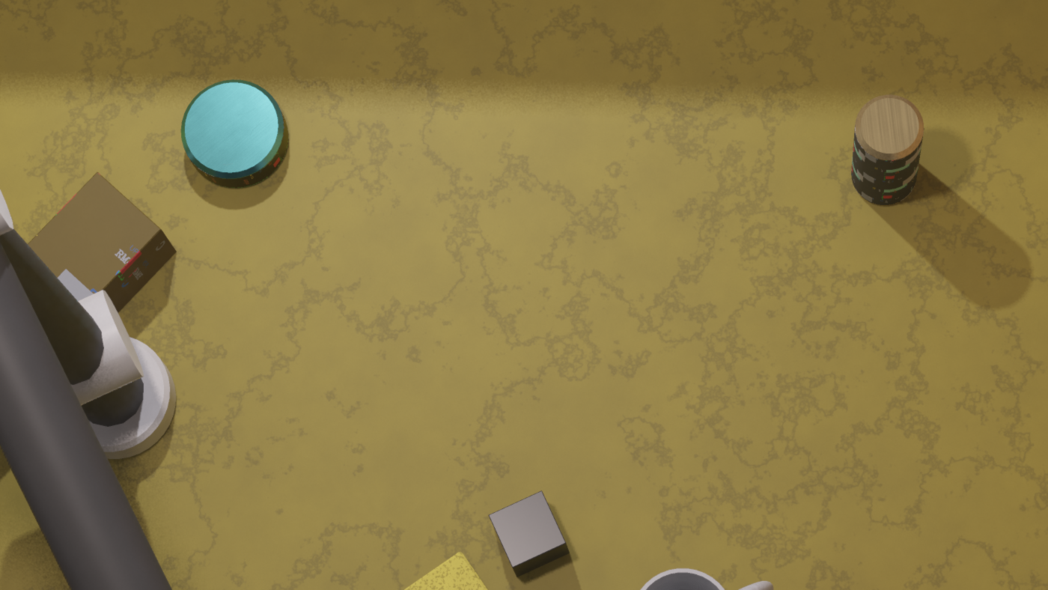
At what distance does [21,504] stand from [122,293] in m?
0.188

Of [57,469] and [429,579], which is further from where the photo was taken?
[429,579]

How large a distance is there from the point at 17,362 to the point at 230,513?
2.001 ft

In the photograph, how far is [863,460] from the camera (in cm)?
254.3

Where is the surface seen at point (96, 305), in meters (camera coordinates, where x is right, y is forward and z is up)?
(-0.324, 2.421, -0.008)

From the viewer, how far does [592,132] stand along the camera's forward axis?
262.8cm

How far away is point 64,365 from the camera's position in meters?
2.357

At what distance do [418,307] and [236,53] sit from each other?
27.0 centimetres

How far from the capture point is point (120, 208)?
2.569 meters

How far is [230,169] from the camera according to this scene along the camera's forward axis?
2607mm

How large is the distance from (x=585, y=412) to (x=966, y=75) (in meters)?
0.418

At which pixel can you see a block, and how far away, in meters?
(529, 534), 2.501 meters

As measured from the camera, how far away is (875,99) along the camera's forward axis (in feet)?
8.135

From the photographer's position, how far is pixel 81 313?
2.335 metres

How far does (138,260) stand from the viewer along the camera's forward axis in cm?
257.3

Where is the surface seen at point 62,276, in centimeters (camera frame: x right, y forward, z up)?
(-36.9, 255.9, 1.5)

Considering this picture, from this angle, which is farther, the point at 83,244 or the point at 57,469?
the point at 83,244
